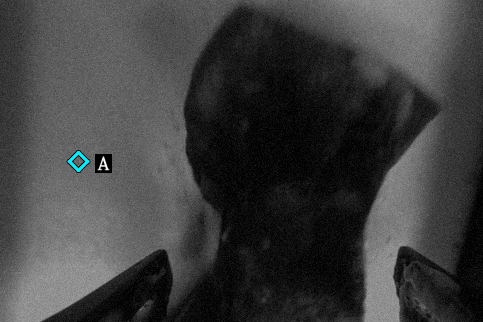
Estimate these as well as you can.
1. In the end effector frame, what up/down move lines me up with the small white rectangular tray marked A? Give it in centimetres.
3.0 cm up
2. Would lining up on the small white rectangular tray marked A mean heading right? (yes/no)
no
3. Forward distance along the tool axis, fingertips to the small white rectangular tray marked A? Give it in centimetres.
1.6 cm
